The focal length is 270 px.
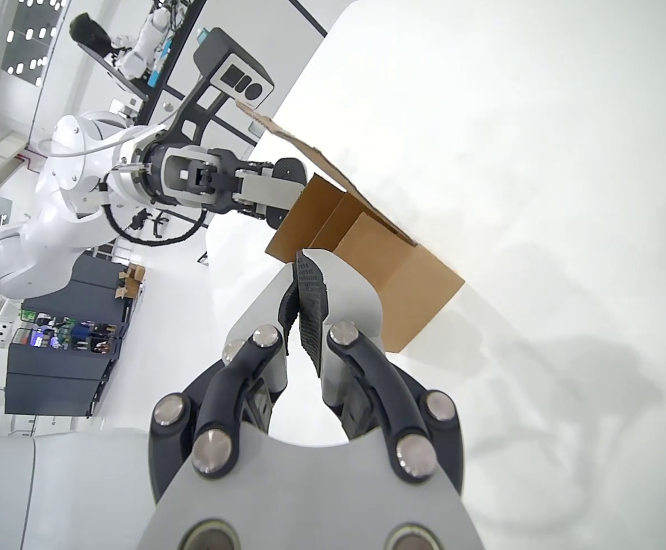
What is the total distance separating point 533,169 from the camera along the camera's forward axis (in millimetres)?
191

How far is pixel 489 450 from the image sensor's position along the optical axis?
167mm

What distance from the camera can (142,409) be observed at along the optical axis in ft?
8.528

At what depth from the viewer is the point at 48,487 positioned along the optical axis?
0.264 metres

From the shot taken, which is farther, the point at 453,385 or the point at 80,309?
the point at 80,309

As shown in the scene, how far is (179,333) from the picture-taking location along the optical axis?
2.446 metres

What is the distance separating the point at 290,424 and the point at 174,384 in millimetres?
2427

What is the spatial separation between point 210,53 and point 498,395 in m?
0.327

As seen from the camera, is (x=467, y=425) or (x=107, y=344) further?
(x=107, y=344)

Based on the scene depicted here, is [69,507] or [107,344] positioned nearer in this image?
[69,507]

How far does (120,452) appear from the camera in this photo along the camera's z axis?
0.343 meters

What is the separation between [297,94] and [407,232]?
0.442 metres

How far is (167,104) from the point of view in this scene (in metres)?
0.664

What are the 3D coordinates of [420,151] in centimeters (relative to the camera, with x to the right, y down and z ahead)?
(9.0, -12.6, 27.2)

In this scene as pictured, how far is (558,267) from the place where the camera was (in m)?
0.166

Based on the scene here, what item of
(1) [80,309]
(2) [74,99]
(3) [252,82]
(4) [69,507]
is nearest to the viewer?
(3) [252,82]

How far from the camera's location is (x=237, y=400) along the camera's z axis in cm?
7.1

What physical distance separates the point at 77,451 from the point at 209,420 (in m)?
0.430

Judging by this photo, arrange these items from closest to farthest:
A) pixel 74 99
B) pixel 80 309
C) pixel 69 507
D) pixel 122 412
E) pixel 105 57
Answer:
1. pixel 69 507
2. pixel 105 57
3. pixel 122 412
4. pixel 80 309
5. pixel 74 99

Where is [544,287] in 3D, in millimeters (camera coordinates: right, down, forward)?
(135, 8, 169)

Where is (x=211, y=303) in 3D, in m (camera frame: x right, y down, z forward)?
(-0.991, 0.232, 2.150)

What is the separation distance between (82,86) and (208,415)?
6.690 meters

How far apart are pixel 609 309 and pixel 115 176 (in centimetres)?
37.6
